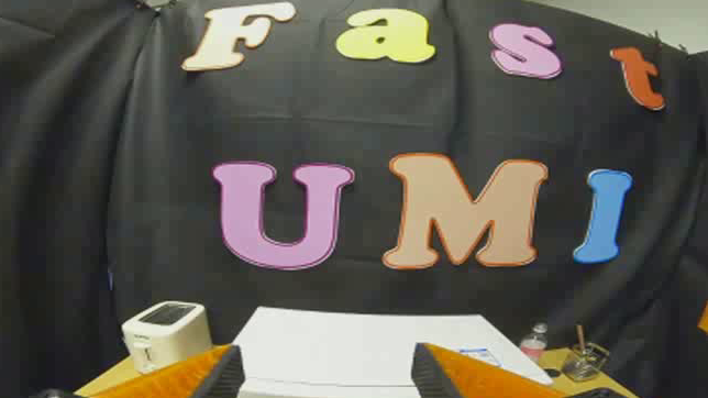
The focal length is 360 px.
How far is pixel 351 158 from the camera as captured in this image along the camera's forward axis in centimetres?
77.8

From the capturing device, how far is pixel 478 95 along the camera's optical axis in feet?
2.527

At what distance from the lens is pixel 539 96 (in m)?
0.761

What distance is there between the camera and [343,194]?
0.770 m

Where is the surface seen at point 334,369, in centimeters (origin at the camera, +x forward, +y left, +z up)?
(37.0, 2.0, -23.0)

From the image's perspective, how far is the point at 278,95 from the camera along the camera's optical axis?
2.597ft

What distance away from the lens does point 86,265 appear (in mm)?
659

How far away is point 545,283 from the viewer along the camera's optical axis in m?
0.752

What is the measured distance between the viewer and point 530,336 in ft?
2.264

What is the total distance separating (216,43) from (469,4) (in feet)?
2.250

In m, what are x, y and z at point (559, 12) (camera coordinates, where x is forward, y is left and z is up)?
(0.773, -0.621, 0.634)

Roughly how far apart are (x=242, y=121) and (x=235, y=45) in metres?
0.253

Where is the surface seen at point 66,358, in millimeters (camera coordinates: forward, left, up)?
(545, 686, -431)

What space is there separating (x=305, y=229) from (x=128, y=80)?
0.675m

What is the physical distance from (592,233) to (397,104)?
24.00 inches

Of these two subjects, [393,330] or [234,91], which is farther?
[234,91]

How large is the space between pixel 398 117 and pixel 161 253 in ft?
2.237

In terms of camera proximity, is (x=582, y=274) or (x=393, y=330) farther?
(x=582, y=274)

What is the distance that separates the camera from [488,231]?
77.2cm

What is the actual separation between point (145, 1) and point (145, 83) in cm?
35.5

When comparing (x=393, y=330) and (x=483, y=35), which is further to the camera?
(x=483, y=35)
